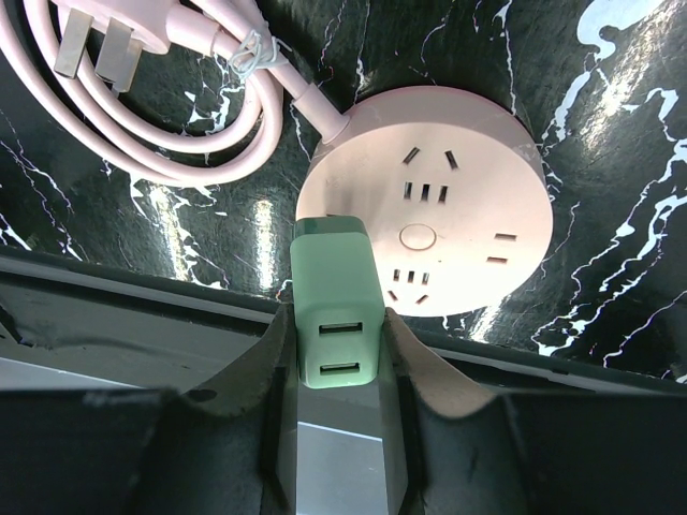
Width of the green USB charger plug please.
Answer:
2.5 centimetres.
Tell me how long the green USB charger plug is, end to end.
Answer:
5.6 centimetres.
